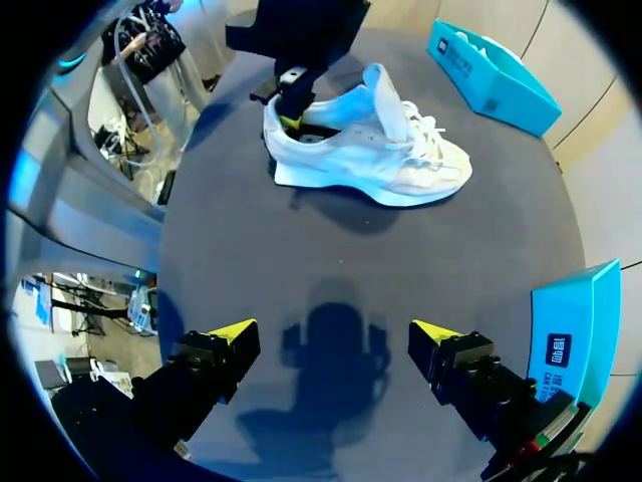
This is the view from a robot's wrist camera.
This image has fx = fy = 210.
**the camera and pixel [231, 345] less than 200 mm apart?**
yes

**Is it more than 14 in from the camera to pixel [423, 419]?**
no

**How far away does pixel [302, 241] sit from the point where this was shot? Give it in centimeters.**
Pixel [302, 241] lies at roughly 27.3 cm from the camera.

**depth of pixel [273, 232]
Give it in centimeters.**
The camera is separated from pixel [273, 232] by 27.6 cm.

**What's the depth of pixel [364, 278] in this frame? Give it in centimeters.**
Pixel [364, 278] has a depth from the camera of 26.0 cm.

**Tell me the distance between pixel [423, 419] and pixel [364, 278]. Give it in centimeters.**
Pixel [423, 419] and pixel [364, 278] sit about 23.3 cm from each other.

